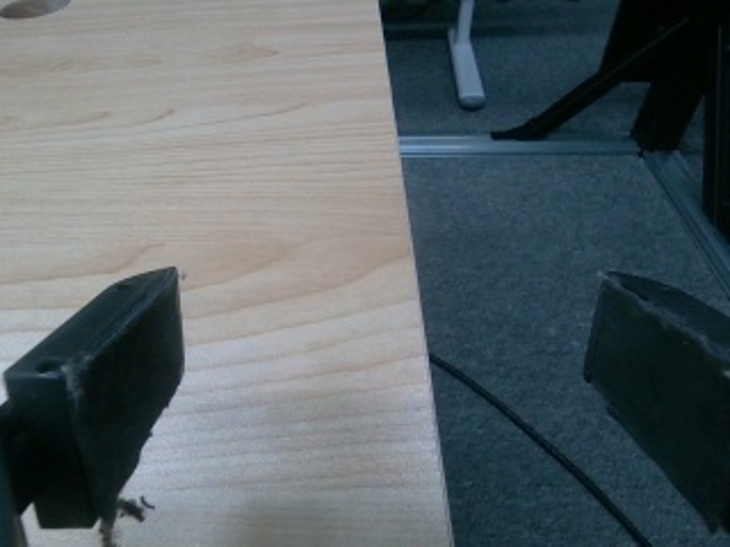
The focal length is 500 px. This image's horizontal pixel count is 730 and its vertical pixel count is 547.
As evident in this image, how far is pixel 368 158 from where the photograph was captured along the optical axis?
212mm

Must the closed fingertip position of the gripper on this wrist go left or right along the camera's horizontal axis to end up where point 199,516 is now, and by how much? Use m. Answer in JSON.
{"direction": "left", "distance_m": 0.040}

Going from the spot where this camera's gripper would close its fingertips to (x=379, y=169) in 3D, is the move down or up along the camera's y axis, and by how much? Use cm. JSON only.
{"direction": "up", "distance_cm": 4.9}

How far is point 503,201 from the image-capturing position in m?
1.15

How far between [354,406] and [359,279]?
46 millimetres

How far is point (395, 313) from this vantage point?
0.15 metres

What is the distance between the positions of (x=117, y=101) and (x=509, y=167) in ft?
3.65

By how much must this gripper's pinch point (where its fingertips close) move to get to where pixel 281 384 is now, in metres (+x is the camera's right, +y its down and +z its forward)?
(-0.025, 0.024, 0.024)

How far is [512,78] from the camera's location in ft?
4.94

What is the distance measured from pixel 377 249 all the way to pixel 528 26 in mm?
1905

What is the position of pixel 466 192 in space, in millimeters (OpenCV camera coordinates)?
(235, -189, 1175)

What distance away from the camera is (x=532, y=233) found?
3.542ft

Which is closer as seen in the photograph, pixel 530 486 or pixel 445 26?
pixel 530 486

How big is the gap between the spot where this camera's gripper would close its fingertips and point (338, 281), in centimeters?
5.2

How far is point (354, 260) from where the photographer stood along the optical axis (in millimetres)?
170

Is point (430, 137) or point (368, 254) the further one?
point (430, 137)

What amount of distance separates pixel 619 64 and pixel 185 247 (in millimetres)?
1211

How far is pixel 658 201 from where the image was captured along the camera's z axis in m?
1.15

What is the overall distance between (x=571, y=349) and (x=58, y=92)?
84.9 cm

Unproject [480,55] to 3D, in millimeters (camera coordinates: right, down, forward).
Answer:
(367, -700, 1611)

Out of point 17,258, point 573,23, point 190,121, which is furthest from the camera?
point 573,23

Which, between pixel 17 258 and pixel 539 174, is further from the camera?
pixel 539 174

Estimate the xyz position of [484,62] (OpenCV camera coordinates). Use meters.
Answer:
(0.373, -0.663, 1.577)

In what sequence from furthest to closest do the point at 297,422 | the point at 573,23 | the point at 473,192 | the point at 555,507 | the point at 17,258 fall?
the point at 573,23, the point at 473,192, the point at 555,507, the point at 17,258, the point at 297,422

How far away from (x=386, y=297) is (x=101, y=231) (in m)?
0.11

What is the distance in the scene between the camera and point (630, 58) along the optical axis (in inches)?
43.14

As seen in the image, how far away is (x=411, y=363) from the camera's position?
14.2cm
